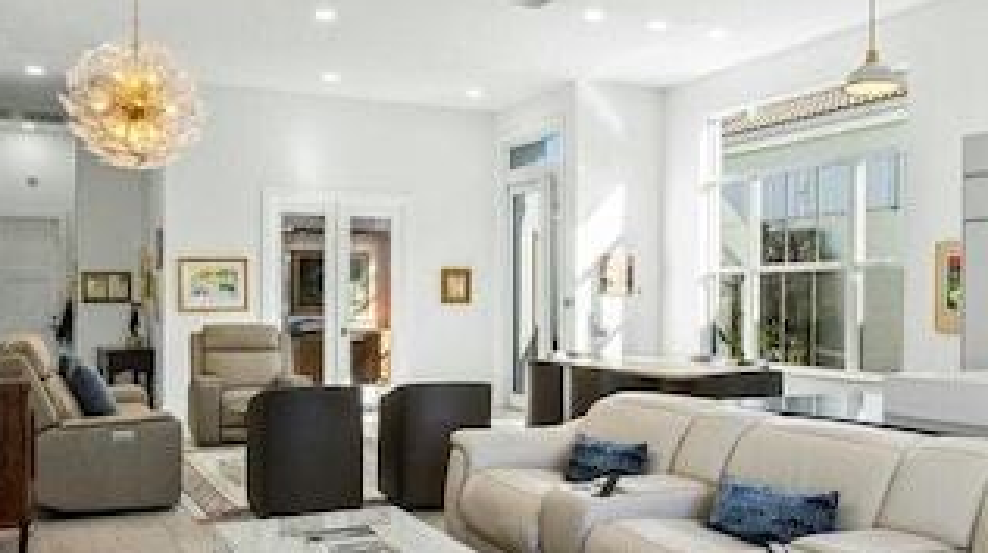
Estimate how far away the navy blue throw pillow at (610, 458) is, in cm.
448.8
